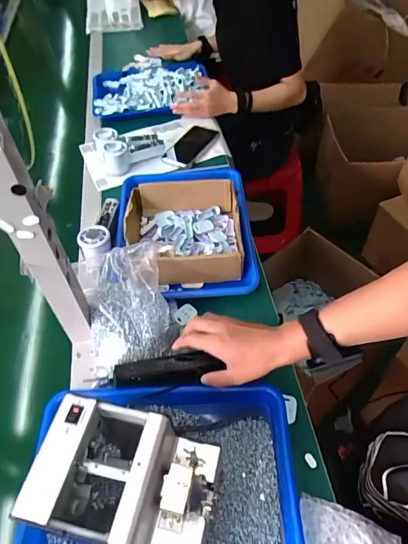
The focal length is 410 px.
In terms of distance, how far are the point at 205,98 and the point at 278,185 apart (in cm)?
50.8

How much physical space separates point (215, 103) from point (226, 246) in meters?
0.463

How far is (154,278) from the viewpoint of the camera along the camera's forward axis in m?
0.647

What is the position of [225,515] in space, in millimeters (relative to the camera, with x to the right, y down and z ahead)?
(27, 298, 502)

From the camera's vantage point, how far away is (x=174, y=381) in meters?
0.588

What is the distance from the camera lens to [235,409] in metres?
0.585

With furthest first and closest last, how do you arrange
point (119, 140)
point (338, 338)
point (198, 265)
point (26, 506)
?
point (119, 140) > point (198, 265) > point (338, 338) > point (26, 506)

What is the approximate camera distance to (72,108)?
5.569 ft

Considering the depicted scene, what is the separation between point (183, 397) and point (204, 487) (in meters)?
0.153

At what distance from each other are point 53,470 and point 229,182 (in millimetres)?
558

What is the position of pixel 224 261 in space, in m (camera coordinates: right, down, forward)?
(0.034, -0.017, 0.673)

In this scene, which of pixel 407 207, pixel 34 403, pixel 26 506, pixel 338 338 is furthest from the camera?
pixel 407 207

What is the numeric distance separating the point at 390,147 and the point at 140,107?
1.404 m

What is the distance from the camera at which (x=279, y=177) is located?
139.0 cm

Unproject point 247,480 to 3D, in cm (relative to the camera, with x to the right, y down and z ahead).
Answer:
(5.5, 26.7, 52.5)

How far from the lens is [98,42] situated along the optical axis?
4.293 ft

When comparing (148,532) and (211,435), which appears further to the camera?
(211,435)

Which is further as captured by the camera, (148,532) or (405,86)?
(405,86)

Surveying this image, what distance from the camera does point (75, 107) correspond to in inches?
68.26

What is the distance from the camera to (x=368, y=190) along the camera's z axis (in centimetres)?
167.6

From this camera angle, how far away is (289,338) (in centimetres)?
51.2

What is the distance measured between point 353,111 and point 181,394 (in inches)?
65.97
